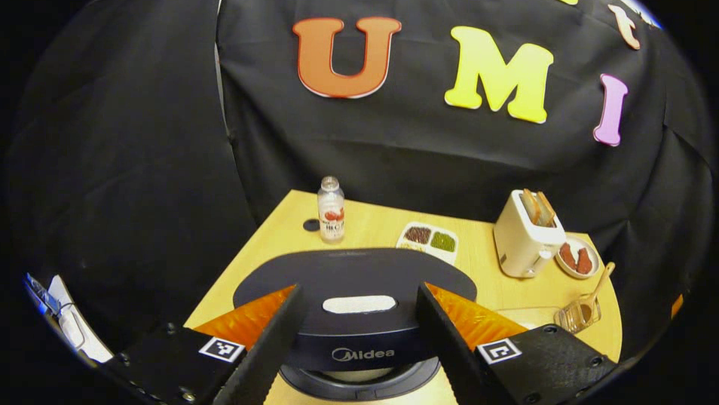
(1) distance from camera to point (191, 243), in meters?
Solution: 0.729 m.
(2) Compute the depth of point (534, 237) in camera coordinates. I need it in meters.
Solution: 0.409 m.
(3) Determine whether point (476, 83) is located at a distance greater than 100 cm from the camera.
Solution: No.
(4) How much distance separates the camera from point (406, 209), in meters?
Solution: 0.817 m.
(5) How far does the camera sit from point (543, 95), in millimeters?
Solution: 496 mm.
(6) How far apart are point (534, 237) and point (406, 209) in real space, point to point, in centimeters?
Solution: 46.3 cm.
